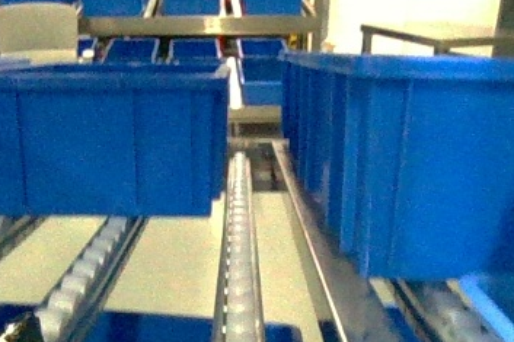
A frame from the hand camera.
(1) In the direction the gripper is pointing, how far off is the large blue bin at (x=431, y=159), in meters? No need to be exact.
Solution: About 0.31 meters.
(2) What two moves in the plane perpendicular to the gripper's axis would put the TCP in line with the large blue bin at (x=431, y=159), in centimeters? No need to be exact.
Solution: Right: 13 centimeters and down: 13 centimeters.
